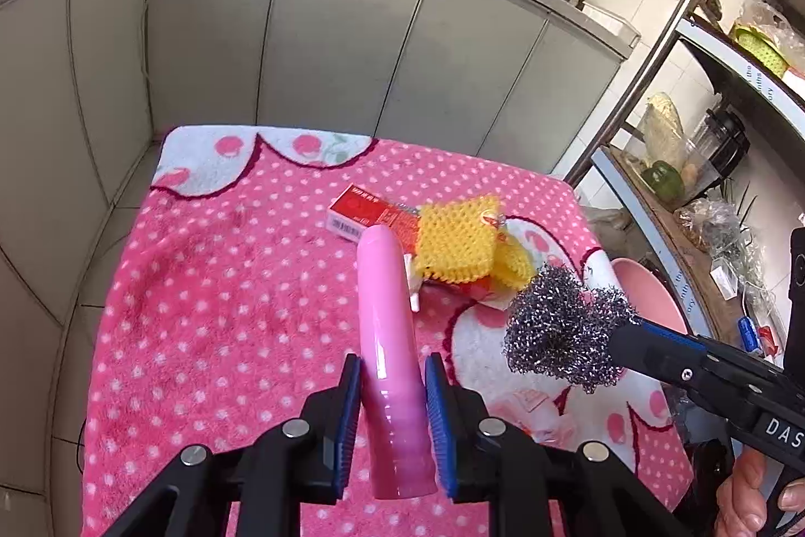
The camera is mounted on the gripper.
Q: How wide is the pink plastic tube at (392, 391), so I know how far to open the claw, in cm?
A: roughly 2.0 centimeters
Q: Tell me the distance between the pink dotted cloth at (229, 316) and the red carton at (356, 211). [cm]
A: roughly 12.2 centimeters
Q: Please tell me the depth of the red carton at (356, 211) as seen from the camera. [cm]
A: roughly 25.9 centimeters
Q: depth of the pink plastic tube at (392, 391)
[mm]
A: roughly 112 millimeters
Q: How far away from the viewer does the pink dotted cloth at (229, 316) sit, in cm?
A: roughly 21.1 centimeters
